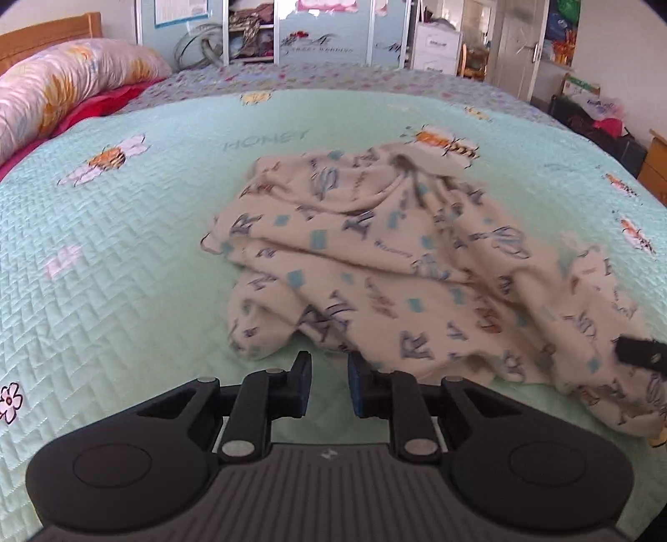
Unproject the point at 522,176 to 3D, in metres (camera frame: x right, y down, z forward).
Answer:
(0.300, -0.163, 0.391)

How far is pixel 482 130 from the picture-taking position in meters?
0.549

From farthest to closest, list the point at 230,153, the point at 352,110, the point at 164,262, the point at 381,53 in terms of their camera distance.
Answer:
the point at 381,53
the point at 352,110
the point at 230,153
the point at 164,262

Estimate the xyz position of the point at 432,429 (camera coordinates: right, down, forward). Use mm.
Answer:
(25, 36, 67)

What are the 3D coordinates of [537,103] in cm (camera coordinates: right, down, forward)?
(175.0, -149.7, 182.9)

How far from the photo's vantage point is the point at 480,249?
0.162 m

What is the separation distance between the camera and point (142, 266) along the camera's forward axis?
0.229 metres

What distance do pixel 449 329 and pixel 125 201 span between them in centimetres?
35.5

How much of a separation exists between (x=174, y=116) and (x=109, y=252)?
1.519 ft

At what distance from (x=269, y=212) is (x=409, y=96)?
2.367 feet

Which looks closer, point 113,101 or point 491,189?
point 491,189

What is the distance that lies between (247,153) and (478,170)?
12.64 inches

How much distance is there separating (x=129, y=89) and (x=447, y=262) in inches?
48.19

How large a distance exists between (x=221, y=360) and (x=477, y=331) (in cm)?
14.8

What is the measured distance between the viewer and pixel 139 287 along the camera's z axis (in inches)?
8.34

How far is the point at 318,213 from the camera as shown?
18.3cm

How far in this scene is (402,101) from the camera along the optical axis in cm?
64.8

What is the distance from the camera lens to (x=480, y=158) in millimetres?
420

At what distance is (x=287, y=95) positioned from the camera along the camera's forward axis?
2.050 ft

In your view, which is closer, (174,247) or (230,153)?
(174,247)

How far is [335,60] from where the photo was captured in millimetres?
1820

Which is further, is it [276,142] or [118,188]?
[276,142]

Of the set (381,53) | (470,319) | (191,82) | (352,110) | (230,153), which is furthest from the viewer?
(381,53)
